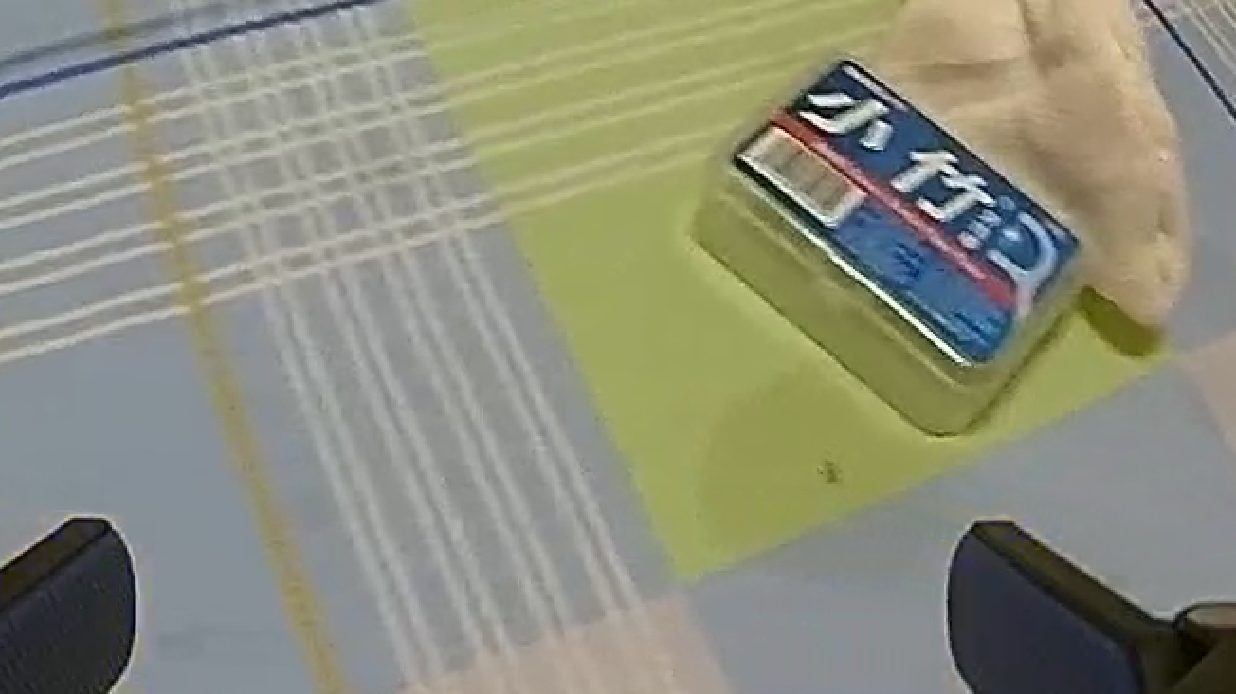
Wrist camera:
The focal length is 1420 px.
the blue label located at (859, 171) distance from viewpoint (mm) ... 321
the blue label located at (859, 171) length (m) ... 0.08
